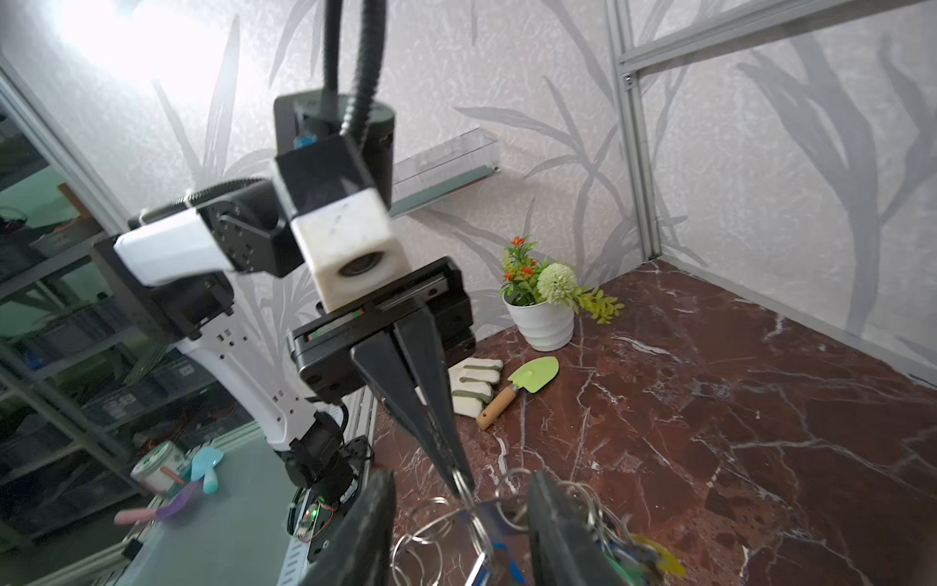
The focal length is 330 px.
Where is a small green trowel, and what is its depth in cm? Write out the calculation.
Location: (541, 369)
Edges: (477, 416), (556, 359)
Size in the image = √((556 − 477)² + (416 − 359)²) = 97 px
True size ≈ 18.0 cm
Depth = focal length × true size ÷ size in the image = 330 × 18.0 ÷ 97 = 61.2 cm
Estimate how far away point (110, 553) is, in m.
0.643
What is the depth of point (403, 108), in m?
0.655
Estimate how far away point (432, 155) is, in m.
0.671
